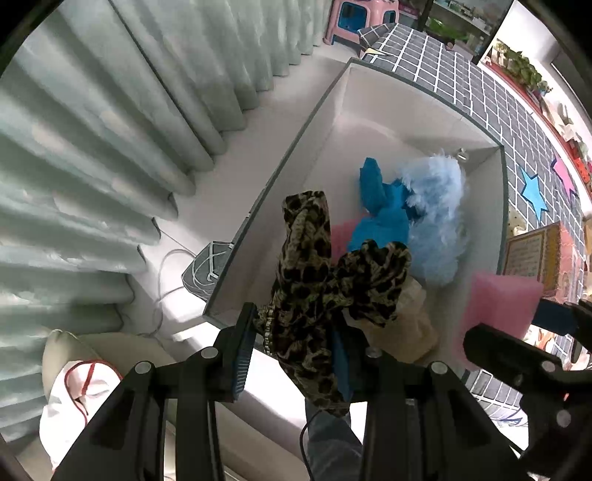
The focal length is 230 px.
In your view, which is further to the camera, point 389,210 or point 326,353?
point 389,210

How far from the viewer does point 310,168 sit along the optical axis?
24.4 centimetres

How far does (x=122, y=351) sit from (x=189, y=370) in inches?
24.73

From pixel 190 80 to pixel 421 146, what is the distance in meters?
0.695

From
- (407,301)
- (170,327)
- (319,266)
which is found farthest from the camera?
(170,327)

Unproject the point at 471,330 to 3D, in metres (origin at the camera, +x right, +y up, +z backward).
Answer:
(0.079, -0.034, -0.072)

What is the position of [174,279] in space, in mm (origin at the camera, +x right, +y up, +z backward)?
(-448, -107, -796)

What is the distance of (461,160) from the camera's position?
216mm

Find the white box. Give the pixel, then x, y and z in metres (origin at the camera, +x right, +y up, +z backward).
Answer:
(481, 207), at (0.210, 0.049, -0.180)

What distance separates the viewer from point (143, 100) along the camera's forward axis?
416mm

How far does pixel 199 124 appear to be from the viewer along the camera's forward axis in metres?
0.654

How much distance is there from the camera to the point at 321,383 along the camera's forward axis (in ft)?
0.312

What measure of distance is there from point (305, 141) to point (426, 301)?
0.635 ft

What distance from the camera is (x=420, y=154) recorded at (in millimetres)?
246

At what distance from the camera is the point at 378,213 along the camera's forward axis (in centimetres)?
18.7

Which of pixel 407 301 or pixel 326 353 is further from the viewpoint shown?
pixel 407 301

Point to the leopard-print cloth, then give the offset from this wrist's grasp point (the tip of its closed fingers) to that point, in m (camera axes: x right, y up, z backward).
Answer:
[318, 281], offset (0.011, 0.023, 0.044)

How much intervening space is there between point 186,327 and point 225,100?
2.840 ft

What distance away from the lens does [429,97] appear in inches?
6.54
